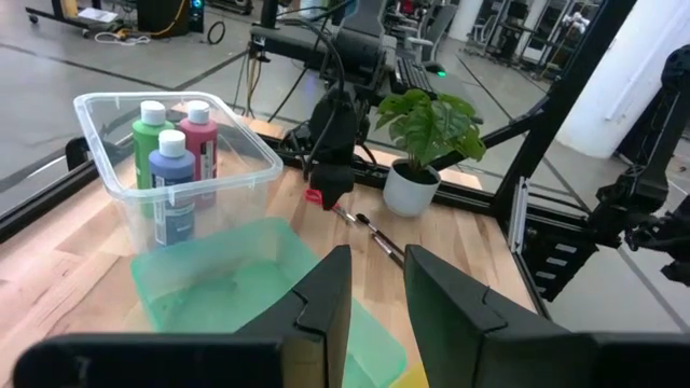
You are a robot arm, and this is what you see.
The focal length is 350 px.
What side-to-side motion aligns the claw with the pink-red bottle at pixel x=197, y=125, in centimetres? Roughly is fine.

22 cm to the left

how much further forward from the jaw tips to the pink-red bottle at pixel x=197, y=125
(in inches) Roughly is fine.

15 in

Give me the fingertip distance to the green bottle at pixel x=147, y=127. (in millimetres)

436 mm

